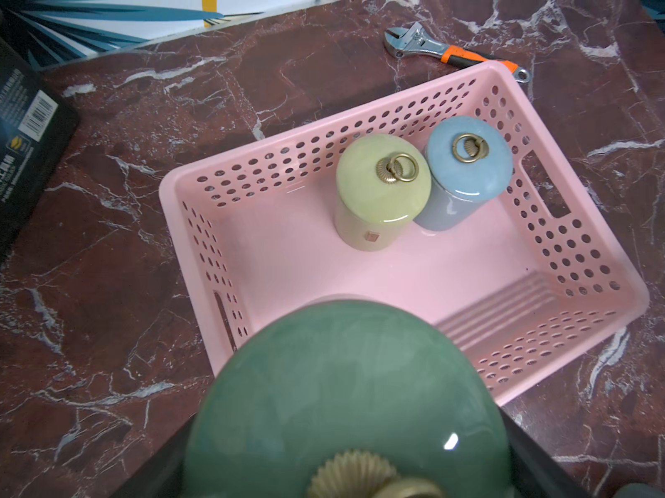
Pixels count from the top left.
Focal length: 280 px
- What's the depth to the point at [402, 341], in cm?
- Roughly 6.7 centimeters.
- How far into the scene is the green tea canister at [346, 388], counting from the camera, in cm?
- Looks like 6.3 centimeters.
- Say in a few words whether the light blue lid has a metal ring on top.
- Yes, it does.
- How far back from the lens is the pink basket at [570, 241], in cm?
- Roughly 26.5 centimeters from the viewpoint.
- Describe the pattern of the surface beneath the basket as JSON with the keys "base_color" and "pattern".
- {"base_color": "dark reddish brown", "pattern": "marble-like with white veins"}
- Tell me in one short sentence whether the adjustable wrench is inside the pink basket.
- No, the wrench is lying on the surface outside the basket.
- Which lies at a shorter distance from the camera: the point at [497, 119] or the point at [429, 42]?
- That would be the point at [497, 119].
